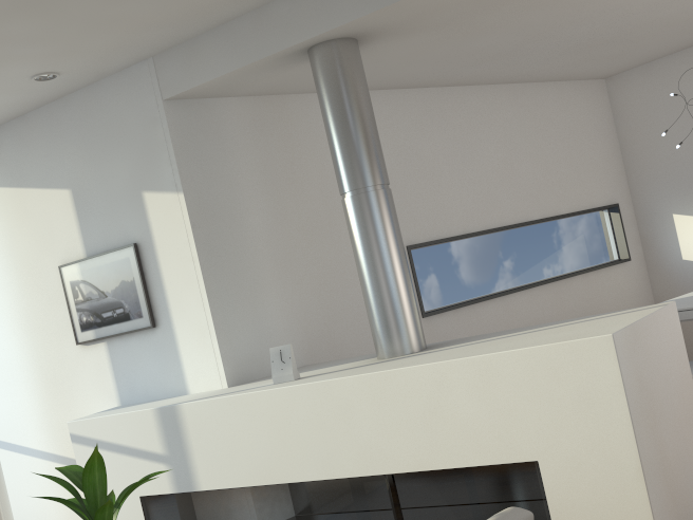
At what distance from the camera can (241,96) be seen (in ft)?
15.3

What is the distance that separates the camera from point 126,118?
14.8 ft

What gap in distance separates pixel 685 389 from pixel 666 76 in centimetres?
333

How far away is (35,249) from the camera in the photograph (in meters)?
5.01

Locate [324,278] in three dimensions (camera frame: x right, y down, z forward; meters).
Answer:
(-0.11, 0.09, 4.78)

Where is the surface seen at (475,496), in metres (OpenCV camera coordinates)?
(0.46, 0.84, 3.31)

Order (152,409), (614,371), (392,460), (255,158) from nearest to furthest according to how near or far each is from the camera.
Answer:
1. (614,371)
2. (392,460)
3. (152,409)
4. (255,158)

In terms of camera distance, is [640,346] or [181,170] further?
[181,170]

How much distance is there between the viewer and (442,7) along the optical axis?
3.83 metres

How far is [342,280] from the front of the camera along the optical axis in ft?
15.9

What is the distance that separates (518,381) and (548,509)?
454 millimetres

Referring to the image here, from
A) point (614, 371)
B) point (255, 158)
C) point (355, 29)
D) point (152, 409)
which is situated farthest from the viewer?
point (255, 158)

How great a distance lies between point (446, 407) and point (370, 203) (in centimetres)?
100

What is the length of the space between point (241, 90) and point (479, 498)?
7.46 feet

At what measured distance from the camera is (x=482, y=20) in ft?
13.7

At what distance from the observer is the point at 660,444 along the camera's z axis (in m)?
3.12

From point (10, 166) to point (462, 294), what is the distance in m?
2.58

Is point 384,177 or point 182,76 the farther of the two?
point 182,76

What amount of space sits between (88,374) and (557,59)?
316 centimetres

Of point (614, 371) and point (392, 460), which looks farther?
point (392, 460)

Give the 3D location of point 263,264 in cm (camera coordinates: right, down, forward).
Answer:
(-40, 2, 457)

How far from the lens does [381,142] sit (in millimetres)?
5167

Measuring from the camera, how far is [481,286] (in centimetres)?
559
